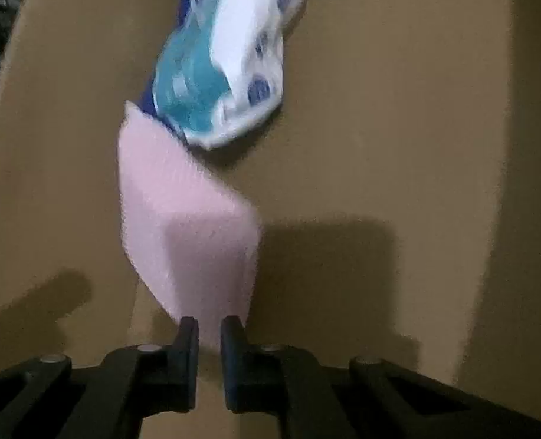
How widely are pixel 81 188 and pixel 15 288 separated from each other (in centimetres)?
6.5

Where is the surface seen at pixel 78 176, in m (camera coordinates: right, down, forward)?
(-0.103, -0.024, 0.222)

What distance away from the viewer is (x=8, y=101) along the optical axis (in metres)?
0.186

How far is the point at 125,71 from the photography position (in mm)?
236

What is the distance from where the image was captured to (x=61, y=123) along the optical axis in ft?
0.689

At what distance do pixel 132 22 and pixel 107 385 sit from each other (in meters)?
0.227

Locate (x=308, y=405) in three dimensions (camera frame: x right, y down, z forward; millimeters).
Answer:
(7, 32, 73)

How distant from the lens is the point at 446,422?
2.61 inches

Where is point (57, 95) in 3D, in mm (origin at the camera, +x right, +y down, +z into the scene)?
(-110, -67, 206)

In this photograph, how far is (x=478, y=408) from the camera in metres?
0.070

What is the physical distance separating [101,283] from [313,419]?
0.205m

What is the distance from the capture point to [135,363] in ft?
0.271

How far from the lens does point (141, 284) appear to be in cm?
26.6

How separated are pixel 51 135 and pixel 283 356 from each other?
0.179 m

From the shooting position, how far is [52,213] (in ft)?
0.698

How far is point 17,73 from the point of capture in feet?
0.619
